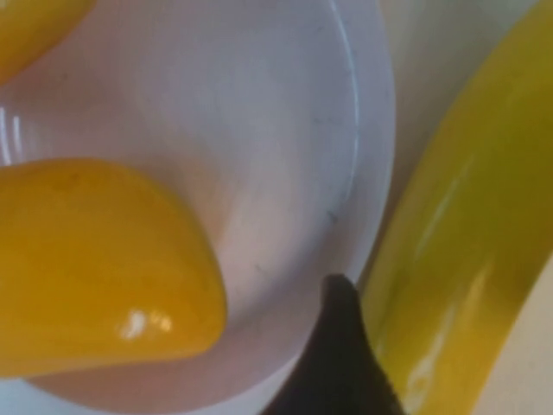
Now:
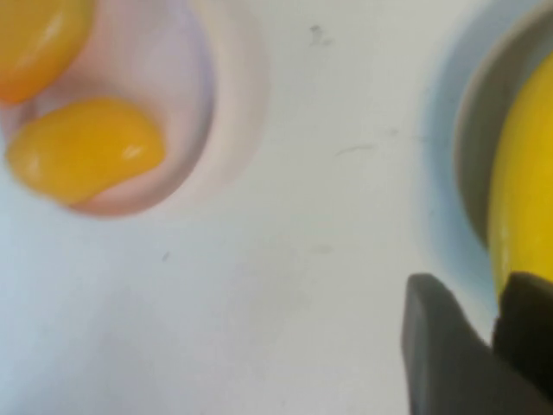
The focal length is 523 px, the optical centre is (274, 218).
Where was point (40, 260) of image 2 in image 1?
out of view
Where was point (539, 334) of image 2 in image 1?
on the gripper
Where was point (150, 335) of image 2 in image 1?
out of view
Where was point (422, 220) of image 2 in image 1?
out of view
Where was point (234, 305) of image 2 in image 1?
out of view
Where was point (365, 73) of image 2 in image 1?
out of view
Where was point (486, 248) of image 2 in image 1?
out of view
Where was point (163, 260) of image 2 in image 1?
out of view
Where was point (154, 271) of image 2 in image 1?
out of view
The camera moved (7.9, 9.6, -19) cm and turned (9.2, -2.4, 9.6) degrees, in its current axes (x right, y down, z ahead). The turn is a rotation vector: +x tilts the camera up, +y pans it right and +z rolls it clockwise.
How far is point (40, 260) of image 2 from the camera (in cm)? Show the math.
In image 1: out of view, so can't triangulate
Depth ≈ 41.7 cm
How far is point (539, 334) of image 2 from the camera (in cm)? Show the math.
In image 1: it moves with the camera, so can't triangulate
Depth ≈ 10.4 cm
